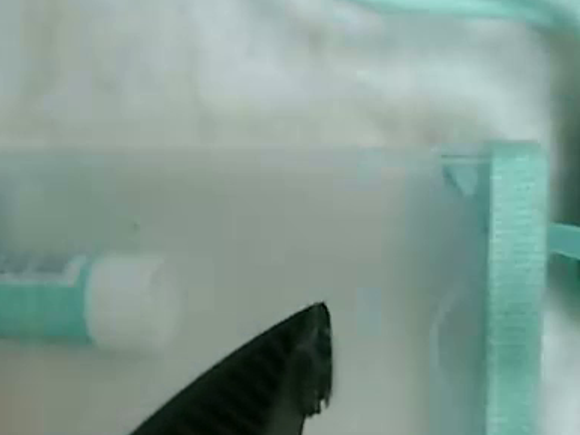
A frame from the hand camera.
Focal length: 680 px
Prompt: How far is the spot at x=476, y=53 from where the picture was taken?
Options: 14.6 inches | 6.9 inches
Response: 6.9 inches

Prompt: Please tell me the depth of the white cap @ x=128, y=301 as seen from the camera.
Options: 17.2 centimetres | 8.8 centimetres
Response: 17.2 centimetres

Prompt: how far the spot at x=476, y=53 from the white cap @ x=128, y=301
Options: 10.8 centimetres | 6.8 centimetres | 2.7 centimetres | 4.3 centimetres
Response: 10.8 centimetres

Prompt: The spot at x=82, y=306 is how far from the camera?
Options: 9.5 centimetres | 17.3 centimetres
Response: 17.3 centimetres

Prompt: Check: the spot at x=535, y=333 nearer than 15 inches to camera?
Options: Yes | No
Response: Yes

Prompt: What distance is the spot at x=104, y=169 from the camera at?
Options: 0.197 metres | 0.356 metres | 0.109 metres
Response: 0.197 metres

